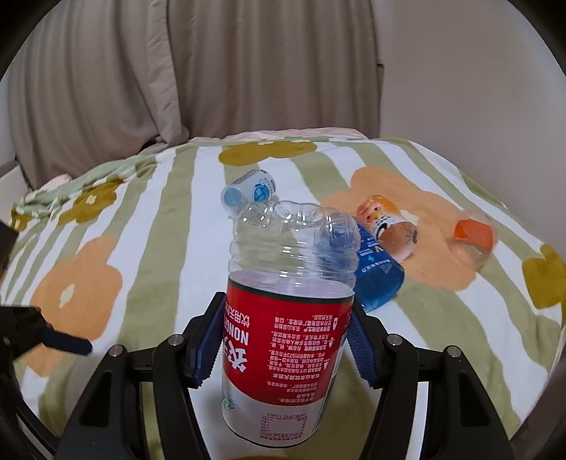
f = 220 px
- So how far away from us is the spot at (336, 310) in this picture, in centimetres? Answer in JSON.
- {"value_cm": 8.4}
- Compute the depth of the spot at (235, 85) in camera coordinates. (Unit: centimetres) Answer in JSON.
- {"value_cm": 69.2}
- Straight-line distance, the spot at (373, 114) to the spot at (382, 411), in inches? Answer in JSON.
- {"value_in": 44.2}
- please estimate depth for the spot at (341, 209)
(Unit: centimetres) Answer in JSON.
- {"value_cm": 30.4}
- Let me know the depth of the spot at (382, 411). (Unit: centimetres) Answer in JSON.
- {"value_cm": 4.2}
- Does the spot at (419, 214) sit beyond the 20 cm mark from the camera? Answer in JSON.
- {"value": true}
